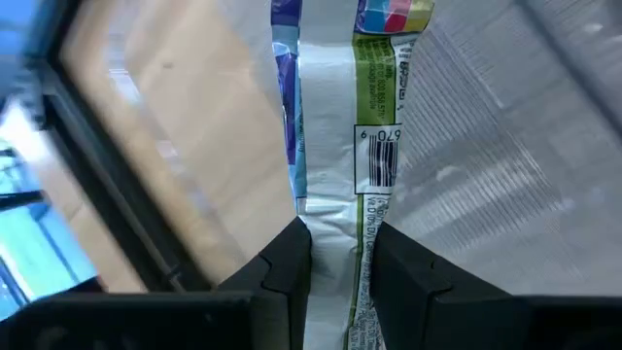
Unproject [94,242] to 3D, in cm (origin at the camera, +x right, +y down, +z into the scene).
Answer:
(-25.7, 7.6, 36.6)

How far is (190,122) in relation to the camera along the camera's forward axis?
0.935 feet

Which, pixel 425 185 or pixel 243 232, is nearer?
pixel 425 185

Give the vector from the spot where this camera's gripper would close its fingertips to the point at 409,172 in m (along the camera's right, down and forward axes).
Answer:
(0.057, -0.023, 0.108)

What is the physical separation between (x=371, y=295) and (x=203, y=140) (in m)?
0.234

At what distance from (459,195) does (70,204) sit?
41.5 cm

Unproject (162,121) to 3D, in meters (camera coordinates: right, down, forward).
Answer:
(-0.143, -0.054, 0.298)

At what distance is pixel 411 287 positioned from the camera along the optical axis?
67 millimetres

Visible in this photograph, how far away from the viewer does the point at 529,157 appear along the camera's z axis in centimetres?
18.8

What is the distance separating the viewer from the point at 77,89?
335mm

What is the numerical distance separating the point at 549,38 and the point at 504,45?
0.070ft

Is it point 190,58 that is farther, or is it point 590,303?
point 190,58

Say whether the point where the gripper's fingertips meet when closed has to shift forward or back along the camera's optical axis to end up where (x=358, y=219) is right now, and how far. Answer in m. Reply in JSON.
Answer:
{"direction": "back", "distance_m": 0.025}

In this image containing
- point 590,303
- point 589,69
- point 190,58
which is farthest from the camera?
point 190,58

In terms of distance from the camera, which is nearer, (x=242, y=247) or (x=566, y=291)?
(x=566, y=291)

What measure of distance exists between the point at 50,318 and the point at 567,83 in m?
0.230

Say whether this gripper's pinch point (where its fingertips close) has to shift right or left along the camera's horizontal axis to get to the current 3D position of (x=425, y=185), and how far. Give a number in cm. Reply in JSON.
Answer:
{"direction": "right", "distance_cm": 6.7}

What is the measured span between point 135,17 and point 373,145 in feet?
0.994

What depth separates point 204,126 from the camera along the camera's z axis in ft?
0.918

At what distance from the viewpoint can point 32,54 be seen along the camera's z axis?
1.078 ft

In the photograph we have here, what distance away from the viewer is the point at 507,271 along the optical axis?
0.207m

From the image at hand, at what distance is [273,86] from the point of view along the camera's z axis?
24.4 cm

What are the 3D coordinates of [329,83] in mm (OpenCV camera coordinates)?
(4, -23, 77)

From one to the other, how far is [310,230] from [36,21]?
39.2 cm

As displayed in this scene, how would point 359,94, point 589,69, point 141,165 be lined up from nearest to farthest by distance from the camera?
point 359,94 < point 589,69 < point 141,165

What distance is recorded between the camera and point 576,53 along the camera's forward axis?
6.64 inches

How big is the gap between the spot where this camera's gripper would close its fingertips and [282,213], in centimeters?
16.3
